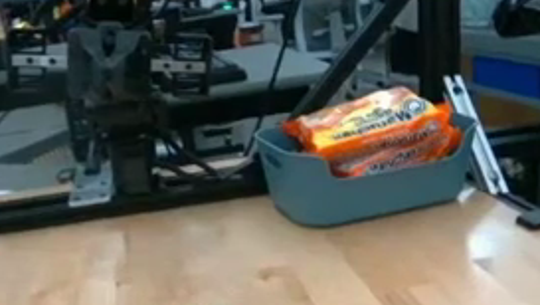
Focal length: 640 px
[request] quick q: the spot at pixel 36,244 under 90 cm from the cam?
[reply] Yep.
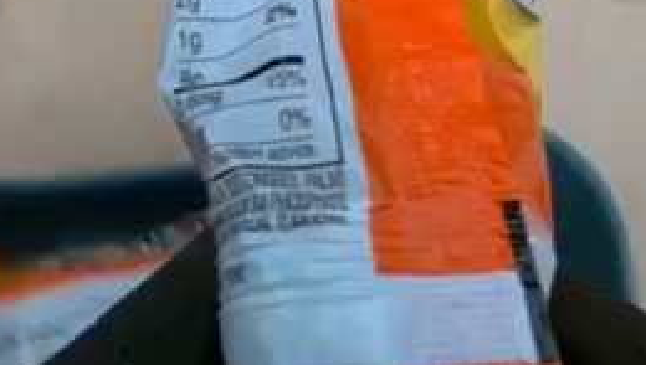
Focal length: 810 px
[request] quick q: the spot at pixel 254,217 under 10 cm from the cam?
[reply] Yep.
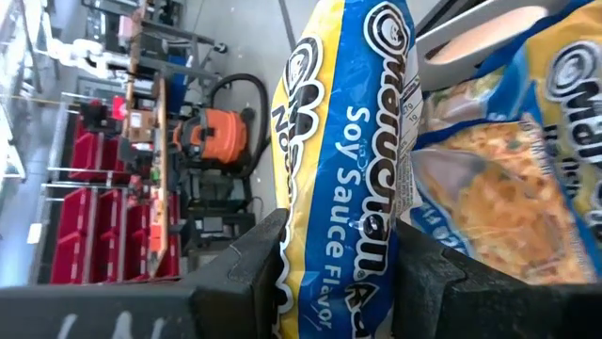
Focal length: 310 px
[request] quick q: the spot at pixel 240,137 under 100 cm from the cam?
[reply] Nope.
